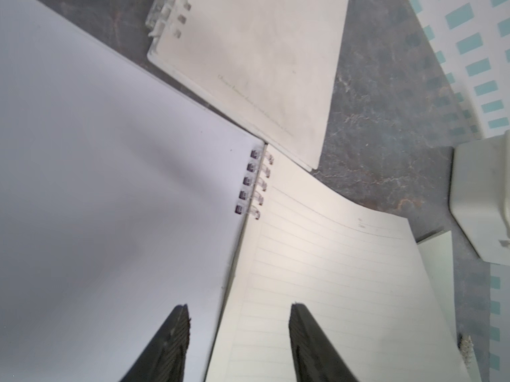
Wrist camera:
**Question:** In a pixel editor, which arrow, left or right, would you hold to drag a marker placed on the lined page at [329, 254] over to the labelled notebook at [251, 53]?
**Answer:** Left

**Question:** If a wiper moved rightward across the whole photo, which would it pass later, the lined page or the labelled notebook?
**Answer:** The lined page

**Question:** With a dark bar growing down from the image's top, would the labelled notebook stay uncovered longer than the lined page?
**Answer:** No

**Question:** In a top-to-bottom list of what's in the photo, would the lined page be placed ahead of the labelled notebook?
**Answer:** No

